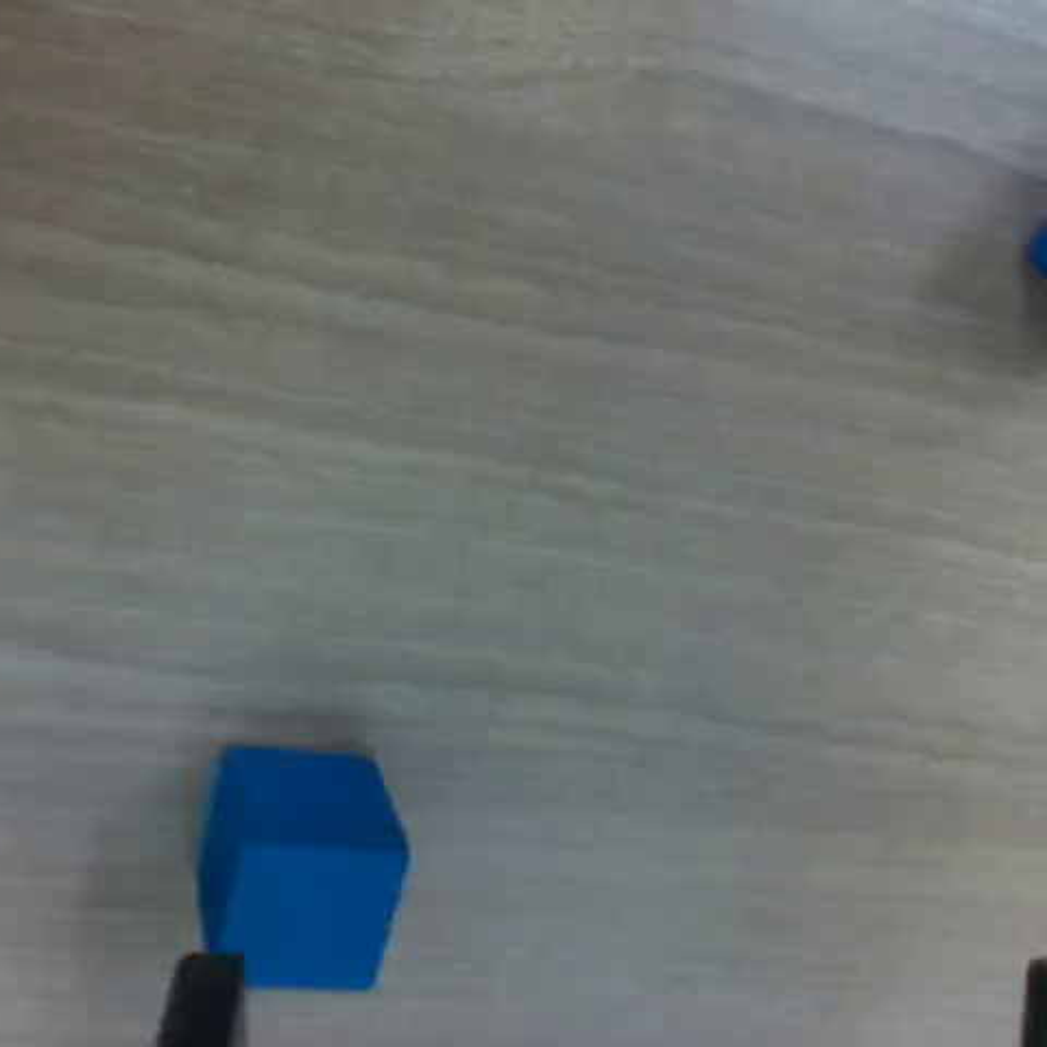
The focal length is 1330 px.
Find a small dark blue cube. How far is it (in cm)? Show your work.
Pixel: (302, 860)
Opposite edges: (294, 987), (312, 753)
Apparent span = √((312 - 294)² + (987 - 753)²) = 235 px
True span ≈ 3.5 cm
Distance from the camera = focal length × true span / apparent span = 1330 × 3.5 / 235 = 19.8 cm
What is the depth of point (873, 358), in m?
0.206
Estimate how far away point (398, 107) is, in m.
0.177
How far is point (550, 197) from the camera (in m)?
0.186
